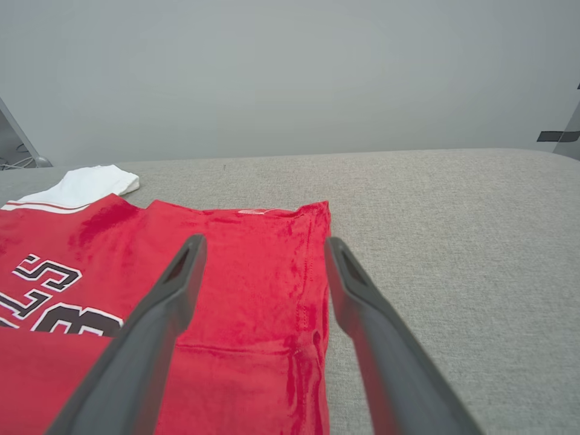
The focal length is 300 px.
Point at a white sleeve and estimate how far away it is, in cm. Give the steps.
Location: (87, 185)
Edge pixels: (30, 201), (129, 172)
Span in the image = sqrt((129 - 30)^2 + (201 - 172)^2) = 103 px
Physical span ≈ 12.9 cm
Distance = focal length * physical span / span in the image = 300 * 12.9 / 103 = 37.6 cm
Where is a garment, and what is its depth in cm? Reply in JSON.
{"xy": [44, 269], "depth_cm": 26.9}
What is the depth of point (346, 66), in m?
0.49
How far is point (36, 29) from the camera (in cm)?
55.6
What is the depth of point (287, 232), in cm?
27.3
